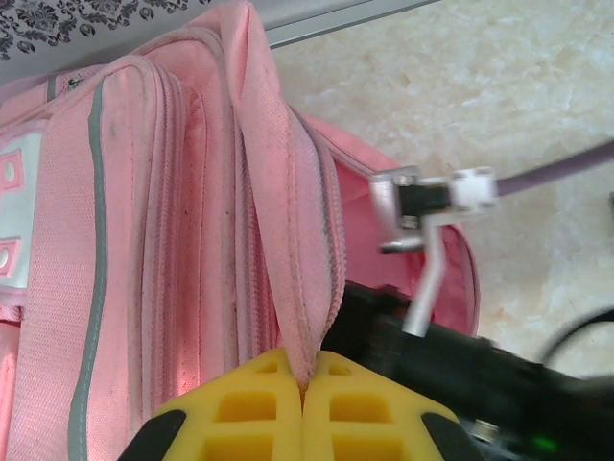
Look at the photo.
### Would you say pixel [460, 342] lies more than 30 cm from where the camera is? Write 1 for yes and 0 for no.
0

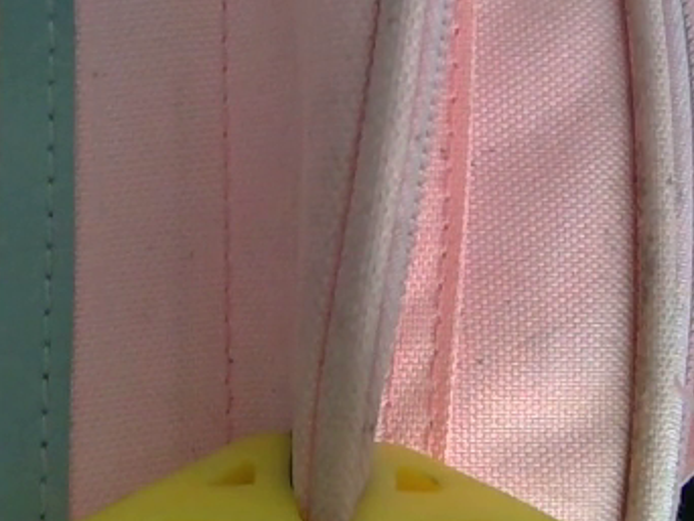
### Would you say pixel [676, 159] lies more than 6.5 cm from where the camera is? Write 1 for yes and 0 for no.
1

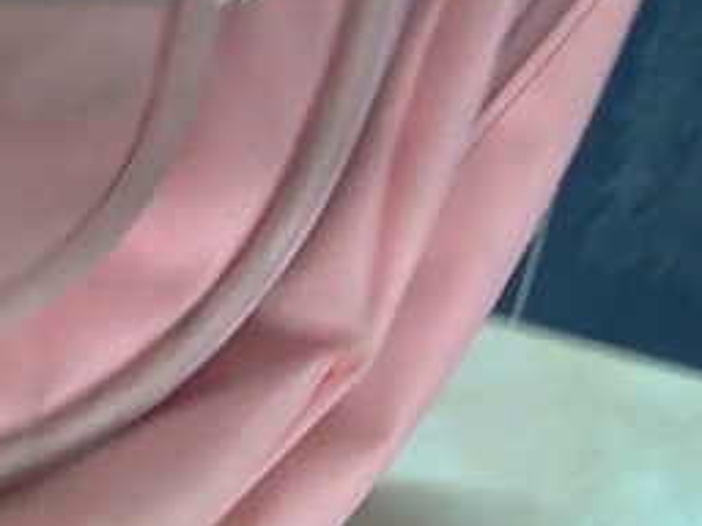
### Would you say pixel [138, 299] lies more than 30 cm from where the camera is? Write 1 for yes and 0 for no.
0

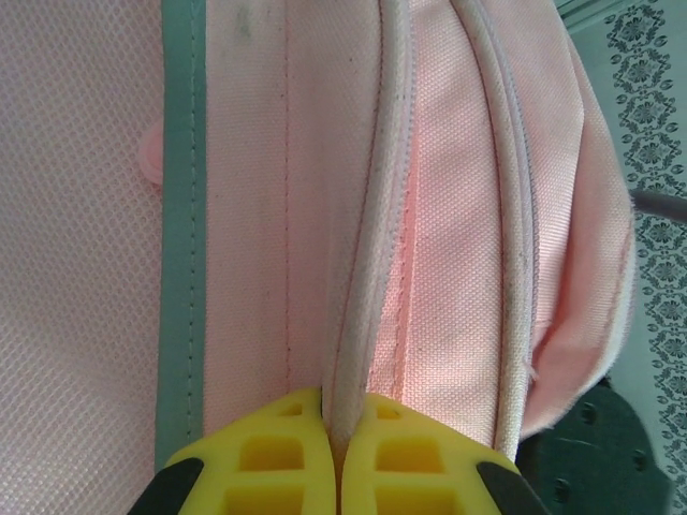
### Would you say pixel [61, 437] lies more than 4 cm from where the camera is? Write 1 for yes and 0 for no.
1

